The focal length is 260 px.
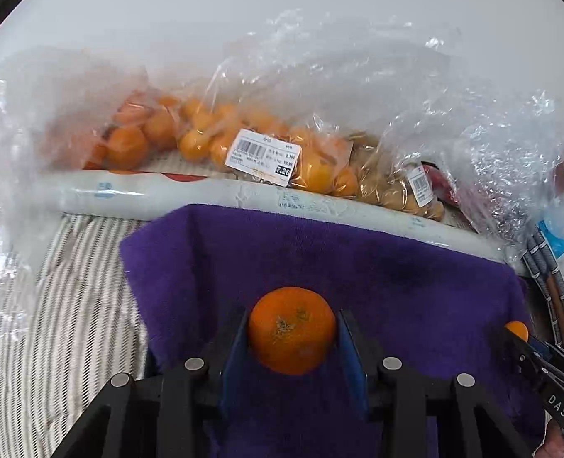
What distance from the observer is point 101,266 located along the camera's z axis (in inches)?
5.60

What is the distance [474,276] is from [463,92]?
20.0 cm

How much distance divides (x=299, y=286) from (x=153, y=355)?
95mm

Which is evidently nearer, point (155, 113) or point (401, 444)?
point (401, 444)

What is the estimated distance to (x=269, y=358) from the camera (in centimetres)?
10.0

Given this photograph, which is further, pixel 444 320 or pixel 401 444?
pixel 444 320

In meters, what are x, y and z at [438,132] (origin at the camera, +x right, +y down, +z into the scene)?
(0.162, -0.106, 0.218)

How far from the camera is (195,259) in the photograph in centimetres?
13.3

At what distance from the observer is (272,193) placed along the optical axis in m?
0.17

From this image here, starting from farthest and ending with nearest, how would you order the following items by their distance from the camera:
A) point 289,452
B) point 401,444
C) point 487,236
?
point 487,236 → point 289,452 → point 401,444

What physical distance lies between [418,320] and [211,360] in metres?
0.16

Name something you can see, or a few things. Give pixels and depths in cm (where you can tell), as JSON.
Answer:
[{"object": "striped bed", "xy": [60, 294]}, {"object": "long white roll", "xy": [222, 197], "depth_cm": 15.6}, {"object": "purple towel", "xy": [400, 278], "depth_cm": 17.2}, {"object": "mandarin", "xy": [292, 336], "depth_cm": 9.9}, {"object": "white price label", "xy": [263, 156], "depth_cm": 20.5}]

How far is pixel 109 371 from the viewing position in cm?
10.5

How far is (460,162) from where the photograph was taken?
0.22 metres

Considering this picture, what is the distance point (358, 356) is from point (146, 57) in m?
0.30

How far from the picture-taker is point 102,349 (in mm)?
111

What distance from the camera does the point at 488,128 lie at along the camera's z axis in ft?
0.66

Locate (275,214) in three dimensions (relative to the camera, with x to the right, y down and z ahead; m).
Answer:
(-0.004, -0.009, 0.154)
